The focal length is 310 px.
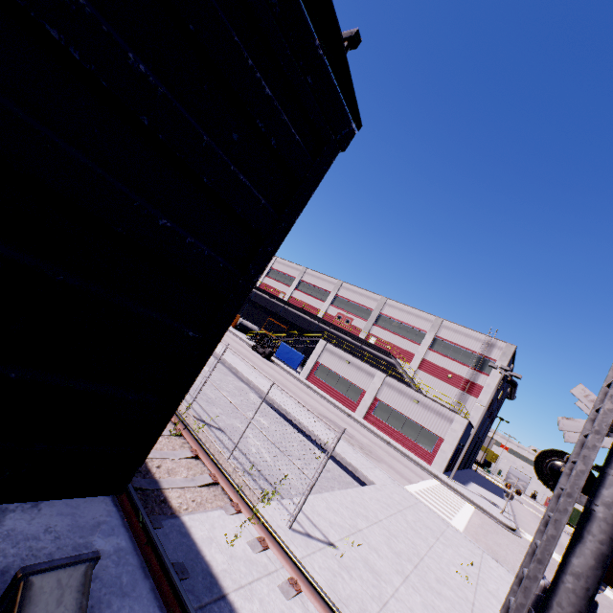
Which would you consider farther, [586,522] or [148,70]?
[586,522]

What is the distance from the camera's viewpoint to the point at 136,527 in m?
3.82

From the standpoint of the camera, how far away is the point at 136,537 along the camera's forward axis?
372 centimetres

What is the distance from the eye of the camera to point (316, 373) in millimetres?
35156

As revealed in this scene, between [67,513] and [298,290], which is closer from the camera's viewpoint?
[67,513]

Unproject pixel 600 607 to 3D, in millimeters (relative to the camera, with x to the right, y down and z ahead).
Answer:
(13903, 14266, 14516)

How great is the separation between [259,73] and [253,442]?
31.0 ft

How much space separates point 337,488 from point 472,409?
28401 mm

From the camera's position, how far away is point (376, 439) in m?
24.7

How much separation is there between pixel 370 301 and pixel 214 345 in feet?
142

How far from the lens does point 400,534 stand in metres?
8.50

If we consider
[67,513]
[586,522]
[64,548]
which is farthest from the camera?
[586,522]

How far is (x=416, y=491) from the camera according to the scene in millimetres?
15469

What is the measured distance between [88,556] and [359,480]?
13.2 meters

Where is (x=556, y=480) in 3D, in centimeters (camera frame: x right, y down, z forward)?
(432, 300, 529)

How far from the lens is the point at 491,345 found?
34.6 metres

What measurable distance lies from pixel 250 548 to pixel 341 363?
97.6ft

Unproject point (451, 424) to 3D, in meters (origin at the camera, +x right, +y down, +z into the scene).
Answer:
(12.55, 10.23, 26.52)

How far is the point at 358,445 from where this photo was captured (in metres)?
18.1

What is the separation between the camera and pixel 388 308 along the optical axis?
42625mm

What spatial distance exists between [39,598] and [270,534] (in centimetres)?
464

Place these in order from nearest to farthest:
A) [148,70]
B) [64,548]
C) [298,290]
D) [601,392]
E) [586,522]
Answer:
[148,70] → [64,548] → [586,522] → [601,392] → [298,290]

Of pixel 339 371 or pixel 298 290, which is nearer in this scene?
pixel 339 371
